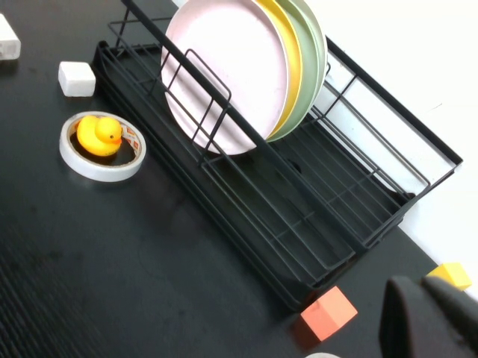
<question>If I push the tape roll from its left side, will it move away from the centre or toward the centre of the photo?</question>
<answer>toward the centre</answer>
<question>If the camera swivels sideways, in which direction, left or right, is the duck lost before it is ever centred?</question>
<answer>right</answer>
